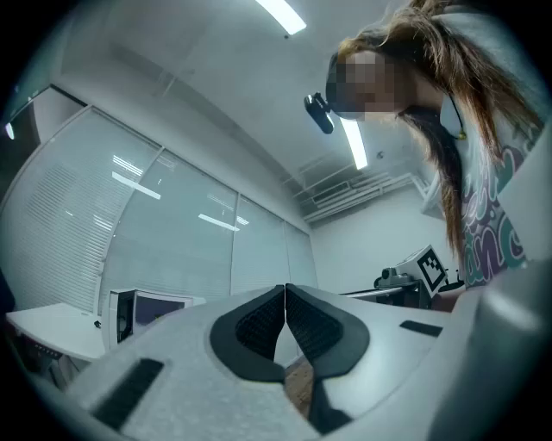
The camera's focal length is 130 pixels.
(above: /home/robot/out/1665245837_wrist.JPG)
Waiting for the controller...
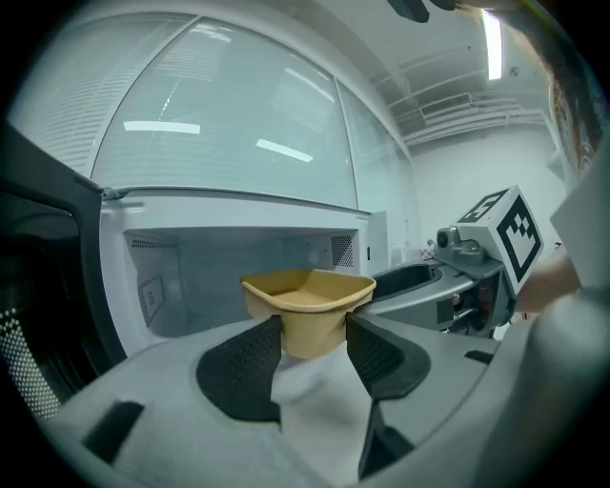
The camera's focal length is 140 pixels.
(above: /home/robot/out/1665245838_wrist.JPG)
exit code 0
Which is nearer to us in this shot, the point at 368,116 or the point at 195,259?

point at 195,259

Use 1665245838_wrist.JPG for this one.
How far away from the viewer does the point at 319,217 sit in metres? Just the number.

0.18

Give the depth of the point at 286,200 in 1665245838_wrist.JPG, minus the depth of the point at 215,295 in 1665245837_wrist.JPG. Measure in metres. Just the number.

-0.88

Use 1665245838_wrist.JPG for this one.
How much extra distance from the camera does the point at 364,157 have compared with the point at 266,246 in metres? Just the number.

0.50

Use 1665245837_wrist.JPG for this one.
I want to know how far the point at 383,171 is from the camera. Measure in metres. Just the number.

2.43

